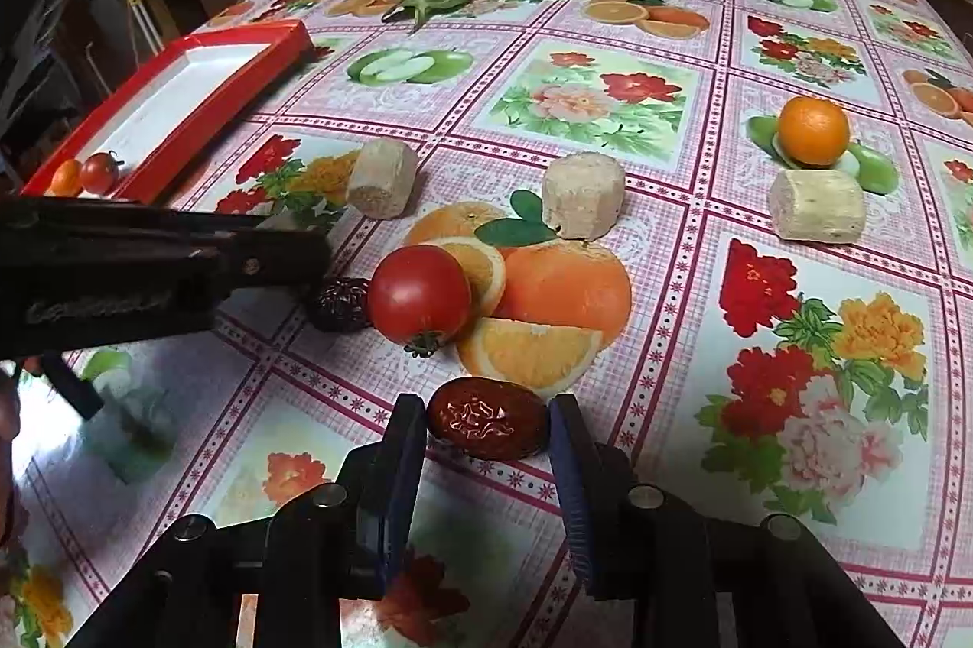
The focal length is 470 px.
Query: With y measured downward from the top of the image, whose center has the higher y number, the red date or the tomato at (418, 299)?
A) the red date
B) the tomato
Result: A)
Query: Which side of the photo is the red-rimmed white tray at (193, 89) not on, right or left?
A) left
B) right
Result: B)
Query: Imagine arms parked at each side of the frame. Which arm, left or right, would need to stretch less to reach the red-rimmed white tray at (193, 89)?
A) left
B) right
Result: A)
Query: Sweeping the red date farther from the small orange at (813, 127): fingers go on which side of the red date, left or right, in the camera view?
A) right
B) left
Result: A)
Query: Tap the red date on its side farthest from the small orange at (813, 127). Does it scoot right or left as the camera sees it?
A) left
B) right
Result: B)
Query: If the photo is rotated 90 degrees clockwise, which ends up farther right: the red date or the tomato at (418, 299)?
A) the red date
B) the tomato
Result: B)
